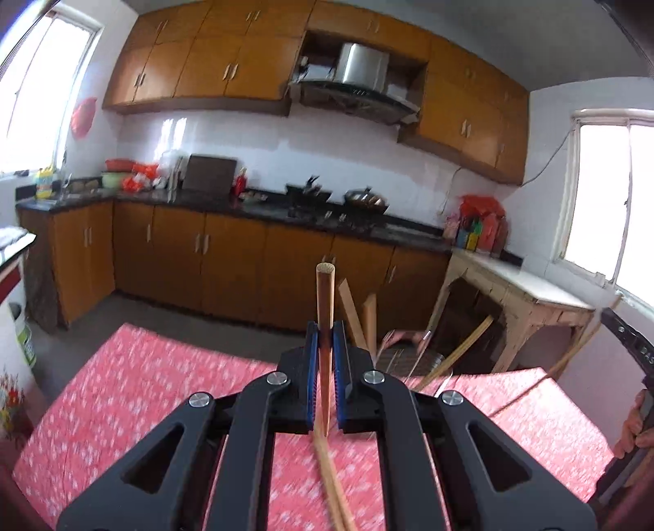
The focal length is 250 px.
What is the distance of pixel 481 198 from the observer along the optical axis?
6.206ft

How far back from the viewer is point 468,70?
4.202 ft

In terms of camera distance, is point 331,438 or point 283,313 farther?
point 283,313

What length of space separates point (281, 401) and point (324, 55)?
2233mm

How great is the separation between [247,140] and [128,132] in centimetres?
124.9

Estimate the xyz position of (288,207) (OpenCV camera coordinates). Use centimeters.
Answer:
(-25.7, -39.5, 168.6)

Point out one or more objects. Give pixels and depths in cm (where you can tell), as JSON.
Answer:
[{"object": "wire utensil basket", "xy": [409, 360]}, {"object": "wooden chopstick", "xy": [326, 286], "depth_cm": 10.4}, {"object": "red floral cloth", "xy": [123, 388]}]

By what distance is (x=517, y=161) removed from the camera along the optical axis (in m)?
1.544

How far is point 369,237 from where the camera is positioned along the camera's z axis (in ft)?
4.732

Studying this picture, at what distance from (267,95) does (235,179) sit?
70.6 cm

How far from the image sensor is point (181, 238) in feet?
4.390

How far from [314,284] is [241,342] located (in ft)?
1.884

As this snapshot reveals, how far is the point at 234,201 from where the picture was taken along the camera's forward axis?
5.248ft

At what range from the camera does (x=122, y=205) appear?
4.017ft

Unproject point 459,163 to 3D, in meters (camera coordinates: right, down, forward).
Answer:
(1.143, -0.870, 1.822)

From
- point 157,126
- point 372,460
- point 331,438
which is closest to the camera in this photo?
point 372,460

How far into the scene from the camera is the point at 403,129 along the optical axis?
1699mm

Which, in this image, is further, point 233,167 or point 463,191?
point 463,191
